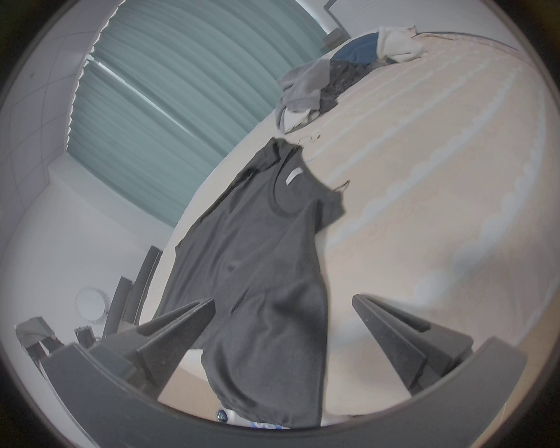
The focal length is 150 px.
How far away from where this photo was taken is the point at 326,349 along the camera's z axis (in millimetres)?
83

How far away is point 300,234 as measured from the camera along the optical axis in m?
0.15

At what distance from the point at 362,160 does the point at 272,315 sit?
18.5 centimetres

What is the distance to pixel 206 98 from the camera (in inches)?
43.90

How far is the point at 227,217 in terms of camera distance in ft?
1.05

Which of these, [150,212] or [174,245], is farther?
[150,212]

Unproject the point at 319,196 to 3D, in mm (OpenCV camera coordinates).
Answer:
(46, -31, 167)

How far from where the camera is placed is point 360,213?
4.86 inches

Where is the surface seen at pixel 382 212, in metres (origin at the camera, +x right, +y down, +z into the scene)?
(0.085, -0.010, 0.109)

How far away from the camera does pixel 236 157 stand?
755 millimetres

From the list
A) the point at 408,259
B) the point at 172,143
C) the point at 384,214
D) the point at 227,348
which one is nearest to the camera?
the point at 408,259

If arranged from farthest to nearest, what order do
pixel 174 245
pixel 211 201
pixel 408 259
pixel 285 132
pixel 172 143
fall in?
pixel 172 143, pixel 174 245, pixel 211 201, pixel 285 132, pixel 408 259

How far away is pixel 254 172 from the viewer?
1.128 feet

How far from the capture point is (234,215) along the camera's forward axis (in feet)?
0.97

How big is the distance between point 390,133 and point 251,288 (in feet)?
0.80

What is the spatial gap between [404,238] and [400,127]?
14.6cm

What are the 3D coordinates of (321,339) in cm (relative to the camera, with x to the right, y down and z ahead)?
(3.0, 8.1, 8.9)

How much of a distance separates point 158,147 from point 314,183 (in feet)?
6.83

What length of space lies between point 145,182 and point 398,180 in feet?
8.49

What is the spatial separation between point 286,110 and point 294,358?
491mm

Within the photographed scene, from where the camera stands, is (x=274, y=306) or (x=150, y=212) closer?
(x=274, y=306)

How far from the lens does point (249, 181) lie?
34.3cm

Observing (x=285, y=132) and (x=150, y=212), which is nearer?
(x=285, y=132)
